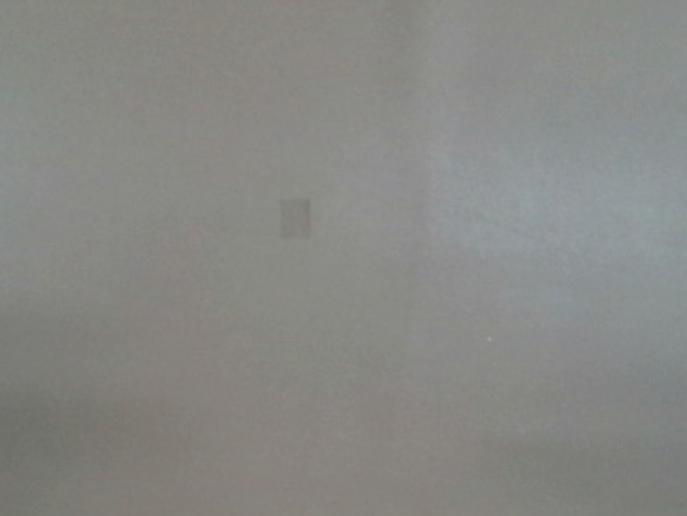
distance from camera to the spot at pixel (249, 46) ... 551 millimetres.
the spot at pixel (471, 59) depth estimate ... 573 millimetres.
3D distance between the spot at pixel (106, 76) and the spot at pixel (249, 46) ... 110 millimetres.
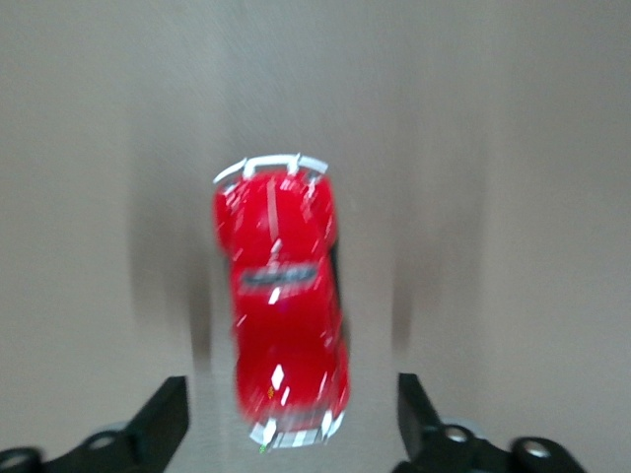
distance from camera to the spot at pixel (348, 73) ... 156 millimetres.
the spot at pixel (387, 159) depth estimate ... 161 millimetres.
3D distance between the spot at pixel (559, 189) and the spot at pixel (155, 112) ... 175 millimetres.
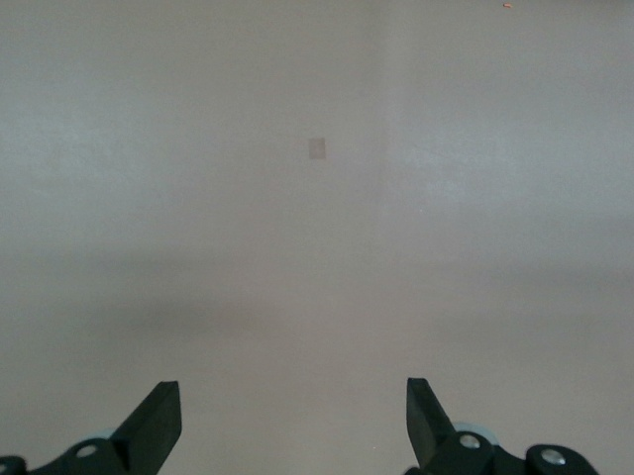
distance from camera to the spot at pixel (241, 59) ... 535 millimetres.
the spot at pixel (347, 283) depth estimate ... 575 millimetres.
3D distance between the spot at pixel (241, 59) and the spot at pixel (370, 294) ... 386 millimetres.
